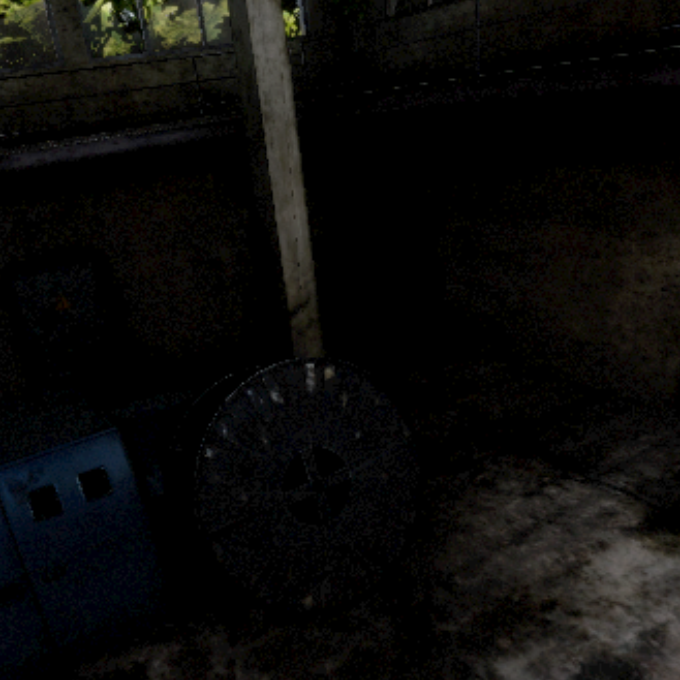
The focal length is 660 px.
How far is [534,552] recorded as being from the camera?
244 inches

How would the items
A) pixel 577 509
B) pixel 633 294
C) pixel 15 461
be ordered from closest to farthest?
1. pixel 15 461
2. pixel 577 509
3. pixel 633 294

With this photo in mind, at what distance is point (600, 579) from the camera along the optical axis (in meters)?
5.79

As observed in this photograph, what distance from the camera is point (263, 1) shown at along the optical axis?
775cm

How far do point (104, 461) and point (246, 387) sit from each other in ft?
4.58

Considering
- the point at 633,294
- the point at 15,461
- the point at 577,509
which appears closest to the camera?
the point at 15,461

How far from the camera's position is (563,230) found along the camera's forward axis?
9.19 metres

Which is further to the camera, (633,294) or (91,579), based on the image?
(633,294)

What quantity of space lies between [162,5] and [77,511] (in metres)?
14.1

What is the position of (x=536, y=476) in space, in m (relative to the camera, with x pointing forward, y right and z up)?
(7.42, 2.12, -1.54)

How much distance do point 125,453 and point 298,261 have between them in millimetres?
4111

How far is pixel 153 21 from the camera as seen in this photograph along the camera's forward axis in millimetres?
14797

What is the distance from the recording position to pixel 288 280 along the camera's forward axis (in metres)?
8.70

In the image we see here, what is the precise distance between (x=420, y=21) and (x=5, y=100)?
6.02 meters

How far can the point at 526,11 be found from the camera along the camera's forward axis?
29.1 feet

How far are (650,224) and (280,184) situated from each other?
434cm

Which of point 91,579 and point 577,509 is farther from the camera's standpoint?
point 577,509

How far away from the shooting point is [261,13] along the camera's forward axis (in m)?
7.77

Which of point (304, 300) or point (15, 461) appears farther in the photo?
point (304, 300)

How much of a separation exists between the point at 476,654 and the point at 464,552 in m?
1.26

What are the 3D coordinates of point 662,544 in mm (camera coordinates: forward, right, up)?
(6172, 2889, -1892)

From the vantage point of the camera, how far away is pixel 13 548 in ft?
15.7

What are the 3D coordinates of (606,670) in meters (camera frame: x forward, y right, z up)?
(4.86, 1.94, -2.45)
